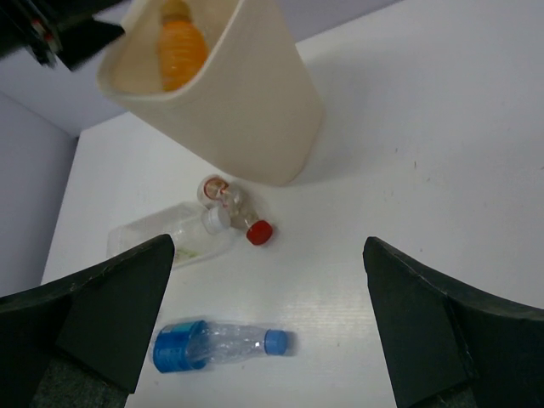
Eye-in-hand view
The bottle near column 185, row 346 has a width of 0.058 m.
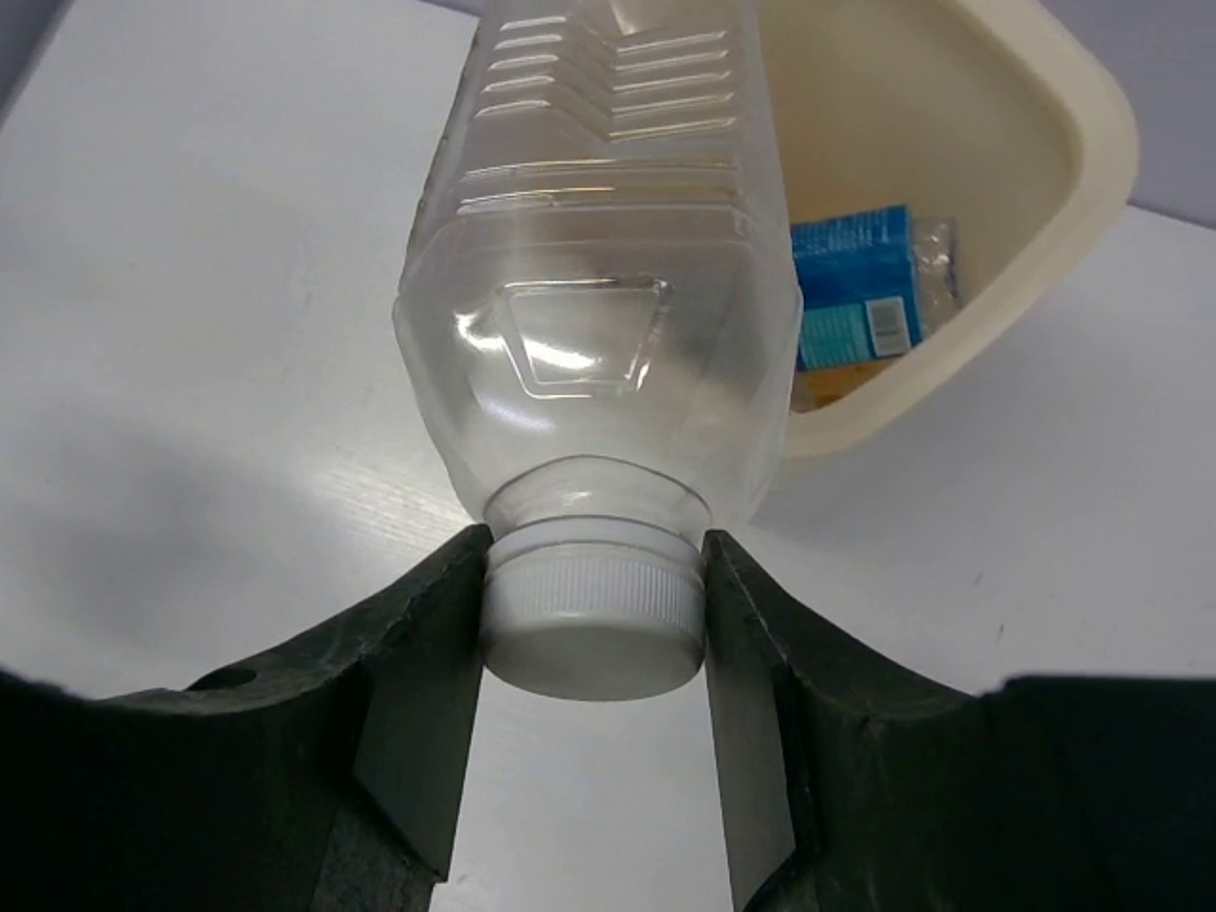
The white cap has a width of 0.037 m.
